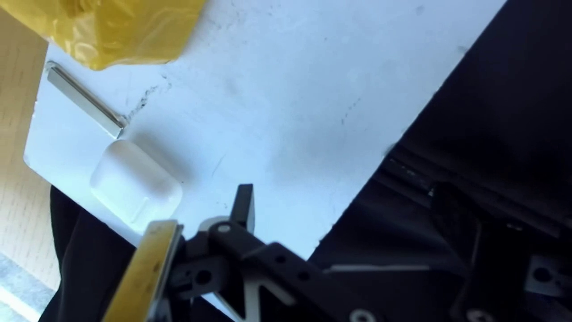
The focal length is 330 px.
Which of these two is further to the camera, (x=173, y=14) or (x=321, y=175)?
(x=321, y=175)

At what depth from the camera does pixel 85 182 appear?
218 mm

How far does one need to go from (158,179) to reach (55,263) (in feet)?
0.525

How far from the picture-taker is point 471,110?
152mm

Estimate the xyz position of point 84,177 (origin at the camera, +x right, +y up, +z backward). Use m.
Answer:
(-0.133, -0.011, -0.217)

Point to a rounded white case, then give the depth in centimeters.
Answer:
(134,184), 18.5 centimeters

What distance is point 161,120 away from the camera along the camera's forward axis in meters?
0.191

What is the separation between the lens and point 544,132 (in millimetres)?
148

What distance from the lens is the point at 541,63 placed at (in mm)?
140

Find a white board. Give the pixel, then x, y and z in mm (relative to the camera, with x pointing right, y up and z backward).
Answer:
(277, 112), at (-4, 25, -171)

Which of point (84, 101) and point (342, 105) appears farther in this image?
point (84, 101)

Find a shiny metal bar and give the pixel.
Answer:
(84,100)

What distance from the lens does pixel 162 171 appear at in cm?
19.3

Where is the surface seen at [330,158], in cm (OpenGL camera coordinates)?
(2.3, 0.1, -17.0)

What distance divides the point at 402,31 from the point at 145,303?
143 millimetres

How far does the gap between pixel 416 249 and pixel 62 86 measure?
9.03 inches

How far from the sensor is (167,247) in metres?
0.101

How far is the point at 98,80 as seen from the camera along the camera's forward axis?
19.5 centimetres

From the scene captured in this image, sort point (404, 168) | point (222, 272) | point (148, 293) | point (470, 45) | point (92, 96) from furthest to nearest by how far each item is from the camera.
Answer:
point (92, 96), point (404, 168), point (470, 45), point (222, 272), point (148, 293)

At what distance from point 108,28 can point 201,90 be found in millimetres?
60
